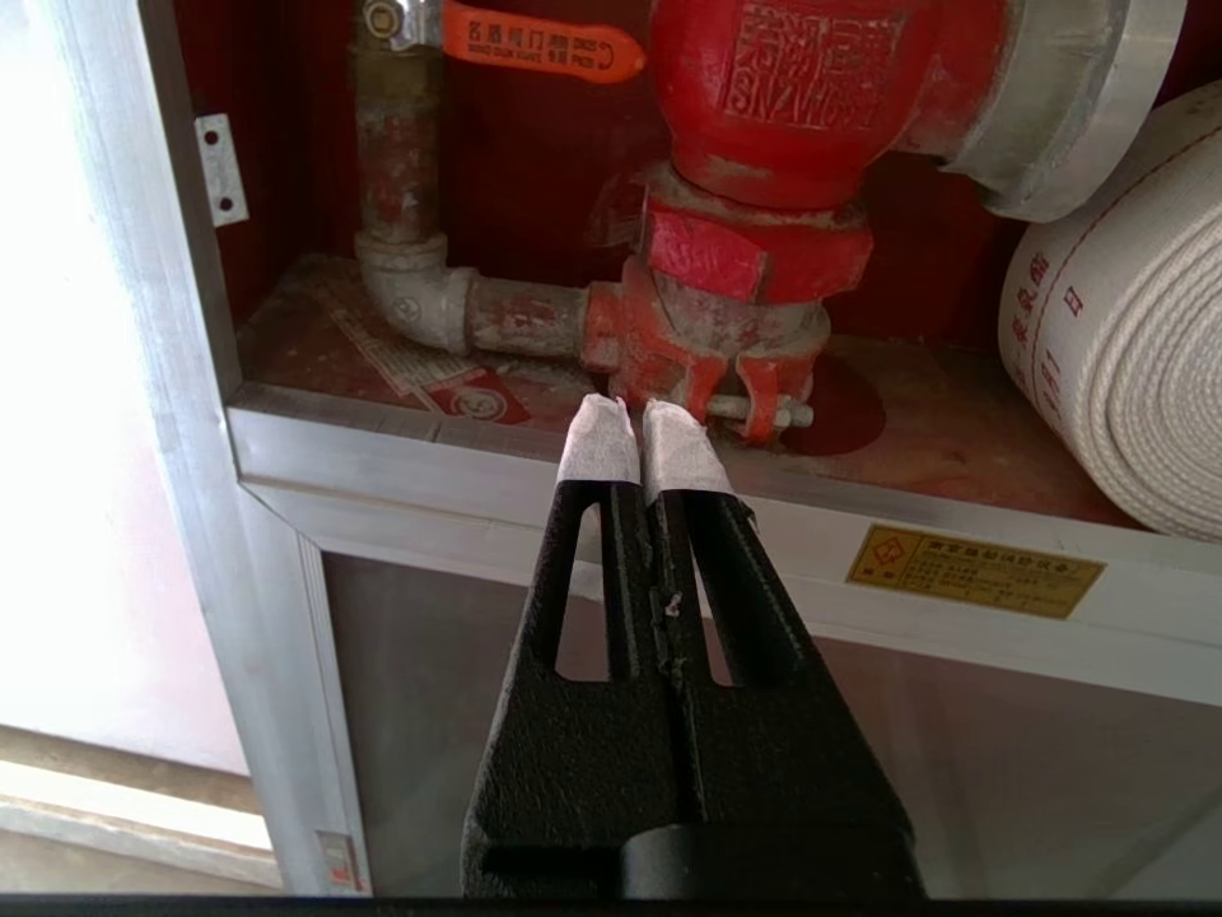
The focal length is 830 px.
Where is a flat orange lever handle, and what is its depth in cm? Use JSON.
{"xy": [537, 45], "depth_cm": 28.1}
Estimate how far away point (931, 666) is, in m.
0.375
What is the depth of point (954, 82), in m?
0.273
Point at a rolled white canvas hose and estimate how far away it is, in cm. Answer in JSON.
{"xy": [1212, 344], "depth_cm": 29.9}
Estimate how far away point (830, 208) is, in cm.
31.1
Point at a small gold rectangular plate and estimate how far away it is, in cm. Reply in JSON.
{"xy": [974, 571], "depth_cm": 33.4}
